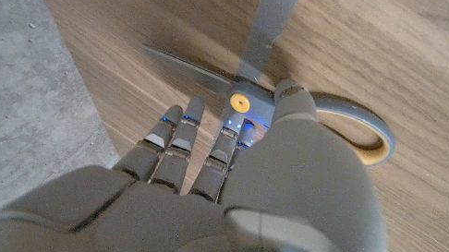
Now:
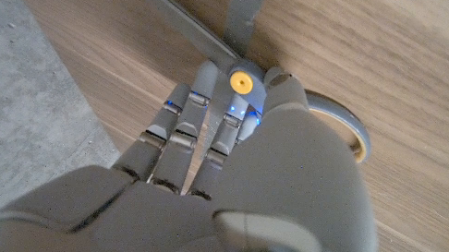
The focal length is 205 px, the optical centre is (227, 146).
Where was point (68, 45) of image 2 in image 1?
[84, 48]
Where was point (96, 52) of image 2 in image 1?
[111, 57]
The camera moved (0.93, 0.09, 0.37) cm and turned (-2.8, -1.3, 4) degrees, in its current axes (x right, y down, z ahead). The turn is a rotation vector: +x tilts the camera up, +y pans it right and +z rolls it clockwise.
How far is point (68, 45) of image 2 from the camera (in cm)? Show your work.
Same point in image 1: (84, 48)
Lens distortion: small, but non-square pixels can throw off triangulation
Estimated depth ≈ 19.0 cm
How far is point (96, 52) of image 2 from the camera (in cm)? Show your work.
Same point in image 1: (111, 57)
Lens distortion: small, but non-square pixels can throw off triangulation
Estimated depth ≈ 17.9 cm
